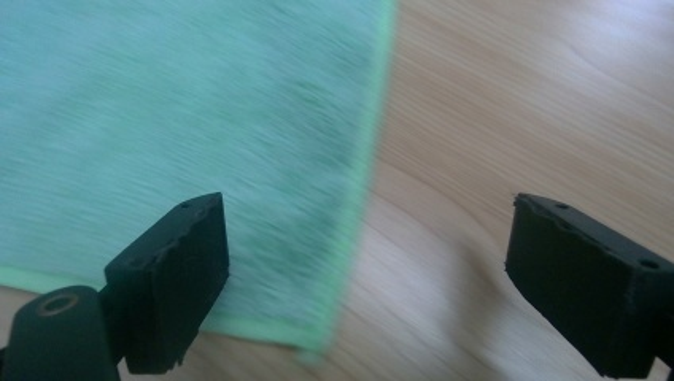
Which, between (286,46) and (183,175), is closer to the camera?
(183,175)

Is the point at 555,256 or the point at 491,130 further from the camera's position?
the point at 491,130

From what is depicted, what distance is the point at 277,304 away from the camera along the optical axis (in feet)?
0.346

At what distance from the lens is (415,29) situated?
0.515ft

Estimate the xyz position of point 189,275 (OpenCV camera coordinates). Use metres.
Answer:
(-0.030, 0.018, 0.071)

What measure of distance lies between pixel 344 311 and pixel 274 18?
0.133 m

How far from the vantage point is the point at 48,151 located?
128 millimetres

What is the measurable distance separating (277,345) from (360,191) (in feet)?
0.183

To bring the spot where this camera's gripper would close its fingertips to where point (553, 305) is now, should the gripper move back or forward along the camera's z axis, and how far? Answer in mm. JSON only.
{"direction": "back", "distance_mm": 37}

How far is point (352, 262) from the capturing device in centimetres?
11.1

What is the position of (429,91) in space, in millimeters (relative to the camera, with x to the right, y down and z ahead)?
(38, -41, 141)

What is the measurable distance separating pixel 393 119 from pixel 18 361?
12.1cm

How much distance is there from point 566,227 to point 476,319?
4.5cm

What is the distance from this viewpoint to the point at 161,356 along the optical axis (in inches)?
2.44

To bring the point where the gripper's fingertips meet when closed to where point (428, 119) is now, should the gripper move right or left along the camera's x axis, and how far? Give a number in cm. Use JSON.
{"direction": "right", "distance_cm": 2.7}

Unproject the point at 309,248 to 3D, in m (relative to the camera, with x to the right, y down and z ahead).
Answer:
(-0.009, 0.019, 0.113)

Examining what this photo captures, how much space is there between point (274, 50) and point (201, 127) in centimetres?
4.8

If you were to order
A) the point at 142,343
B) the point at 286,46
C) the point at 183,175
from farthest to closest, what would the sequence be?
the point at 286,46 > the point at 183,175 > the point at 142,343

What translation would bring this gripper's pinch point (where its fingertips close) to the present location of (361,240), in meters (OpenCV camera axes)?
(-0.001, 0.010, 0.002)

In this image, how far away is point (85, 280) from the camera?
0.354 feet

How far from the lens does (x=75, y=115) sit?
135 mm

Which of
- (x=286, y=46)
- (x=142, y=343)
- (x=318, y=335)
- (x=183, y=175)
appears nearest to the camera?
(x=142, y=343)

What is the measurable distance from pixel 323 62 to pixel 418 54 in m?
0.042

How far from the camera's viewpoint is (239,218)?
4.61 inches

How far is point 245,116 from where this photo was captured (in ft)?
0.443

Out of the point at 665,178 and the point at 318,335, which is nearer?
the point at 318,335

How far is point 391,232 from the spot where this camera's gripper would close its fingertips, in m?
0.013
